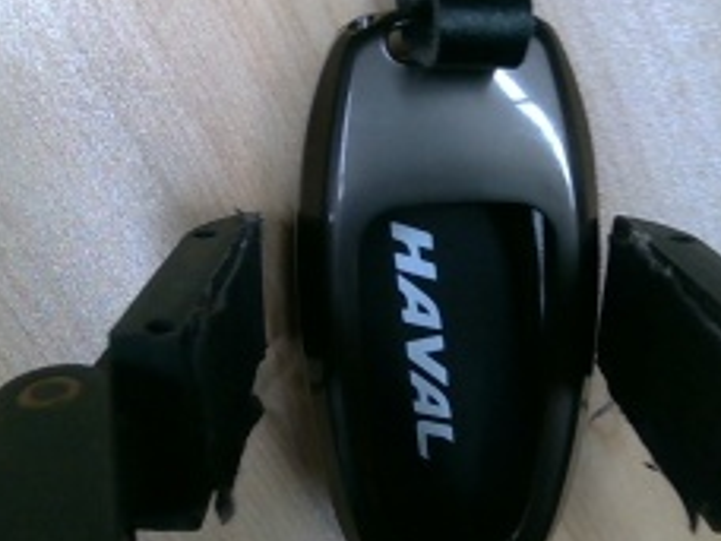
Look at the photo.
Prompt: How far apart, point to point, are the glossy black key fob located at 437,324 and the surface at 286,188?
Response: 3.5 cm.

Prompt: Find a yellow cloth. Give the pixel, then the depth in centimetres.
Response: Not in the image.

